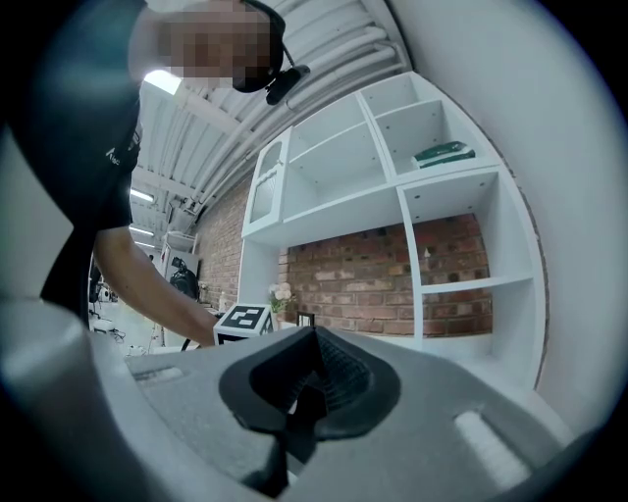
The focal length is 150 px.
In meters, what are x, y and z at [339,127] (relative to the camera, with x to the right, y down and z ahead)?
(0.143, -0.721, 0.728)

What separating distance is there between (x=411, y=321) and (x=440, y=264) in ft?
0.827

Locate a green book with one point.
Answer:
[442, 154]

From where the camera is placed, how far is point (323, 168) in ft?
2.265

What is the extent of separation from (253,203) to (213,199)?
2475 mm

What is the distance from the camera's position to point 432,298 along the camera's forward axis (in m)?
0.471

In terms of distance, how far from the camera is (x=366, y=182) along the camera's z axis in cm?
66.6

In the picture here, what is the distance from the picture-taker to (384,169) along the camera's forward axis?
368 millimetres

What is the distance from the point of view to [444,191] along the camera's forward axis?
30.6cm

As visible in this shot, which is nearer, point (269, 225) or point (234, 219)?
point (269, 225)

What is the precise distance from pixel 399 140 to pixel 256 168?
827mm

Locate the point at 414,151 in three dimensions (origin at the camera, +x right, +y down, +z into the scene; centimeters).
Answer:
(45.6, -44.9, 52.9)

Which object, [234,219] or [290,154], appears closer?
[290,154]

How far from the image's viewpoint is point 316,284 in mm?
791

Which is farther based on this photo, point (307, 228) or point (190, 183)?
point (190, 183)

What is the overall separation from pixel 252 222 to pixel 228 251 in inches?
45.20

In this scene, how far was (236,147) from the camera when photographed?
5.244 ft

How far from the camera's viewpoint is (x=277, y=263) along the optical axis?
89.5 cm
